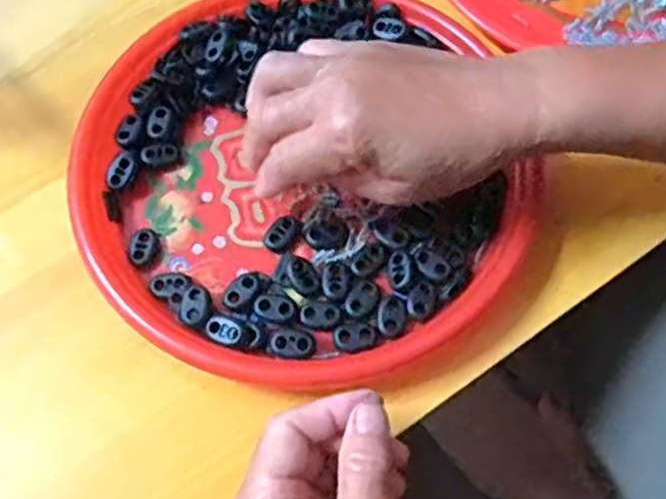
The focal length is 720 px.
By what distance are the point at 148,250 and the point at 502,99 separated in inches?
7.53

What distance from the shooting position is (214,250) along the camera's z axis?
1.233ft

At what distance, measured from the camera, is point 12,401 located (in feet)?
1.151

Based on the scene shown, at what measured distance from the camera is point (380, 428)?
0.283 m

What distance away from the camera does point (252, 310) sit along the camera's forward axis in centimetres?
35.4

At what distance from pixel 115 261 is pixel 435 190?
161 millimetres

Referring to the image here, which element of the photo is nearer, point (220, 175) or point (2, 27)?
point (220, 175)

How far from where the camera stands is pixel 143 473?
0.350m

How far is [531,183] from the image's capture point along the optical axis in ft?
1.213

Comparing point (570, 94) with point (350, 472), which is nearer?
point (350, 472)

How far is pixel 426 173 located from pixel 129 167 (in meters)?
0.170

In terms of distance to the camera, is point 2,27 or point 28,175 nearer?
point 28,175

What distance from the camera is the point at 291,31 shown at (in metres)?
0.414

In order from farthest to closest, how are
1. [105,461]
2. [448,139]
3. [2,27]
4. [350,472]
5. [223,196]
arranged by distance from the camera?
1. [2,27]
2. [223,196]
3. [105,461]
4. [448,139]
5. [350,472]

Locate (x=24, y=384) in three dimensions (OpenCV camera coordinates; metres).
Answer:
(-0.155, 0.068, 0.355)

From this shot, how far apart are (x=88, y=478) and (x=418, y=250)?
7.73 inches

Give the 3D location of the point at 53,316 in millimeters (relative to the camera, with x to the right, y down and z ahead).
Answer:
(-146, 35, 371)

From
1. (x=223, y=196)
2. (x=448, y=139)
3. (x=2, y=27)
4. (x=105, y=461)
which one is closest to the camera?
(x=448, y=139)

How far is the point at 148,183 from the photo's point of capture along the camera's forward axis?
390mm

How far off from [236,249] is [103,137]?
3.81 inches

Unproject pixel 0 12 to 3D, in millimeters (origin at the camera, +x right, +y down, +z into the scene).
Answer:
(-213, -152, 451)

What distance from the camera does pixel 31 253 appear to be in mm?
384

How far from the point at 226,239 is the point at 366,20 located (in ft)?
0.493
